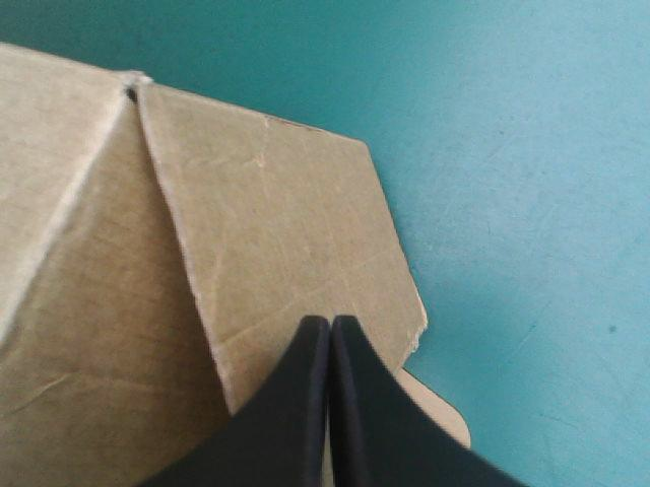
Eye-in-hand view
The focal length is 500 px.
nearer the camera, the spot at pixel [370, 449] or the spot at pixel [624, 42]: the spot at pixel [370, 449]
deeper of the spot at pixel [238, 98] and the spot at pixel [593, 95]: the spot at pixel [238, 98]
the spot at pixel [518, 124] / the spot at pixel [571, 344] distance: 123 millimetres
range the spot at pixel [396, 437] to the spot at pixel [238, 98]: 294 millimetres
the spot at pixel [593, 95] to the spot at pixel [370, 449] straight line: 271 millimetres
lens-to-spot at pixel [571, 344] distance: 266 millimetres
